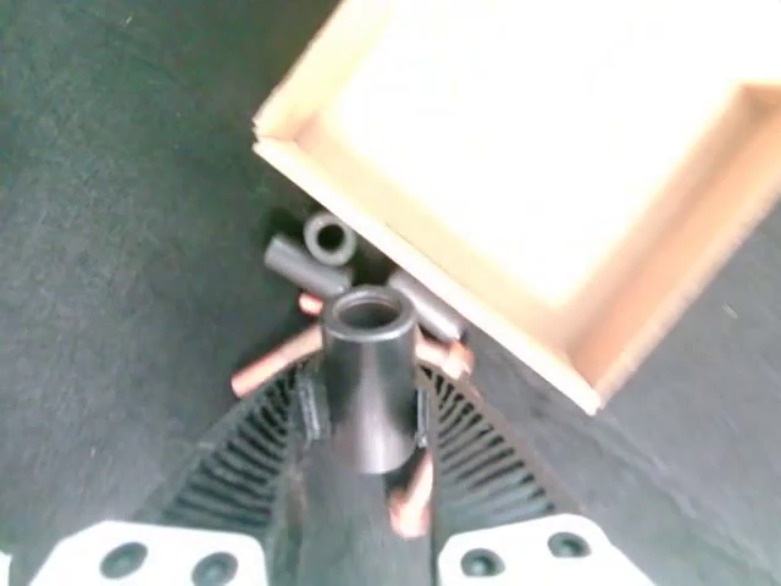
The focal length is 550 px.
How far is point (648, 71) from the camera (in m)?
0.233
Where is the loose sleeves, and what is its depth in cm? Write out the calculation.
Pixel: (306, 261)
Edges: (298, 286), (313, 258)
Span in pixels = √((313 − 298)² + (286 − 258)²) = 32 px
Physical span ≈ 1.4 cm
Distance = focal length × physical span / span in pixels = 550 × 1.4 / 32 = 24.1 cm
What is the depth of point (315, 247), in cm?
22.5
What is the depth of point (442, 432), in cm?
10.8
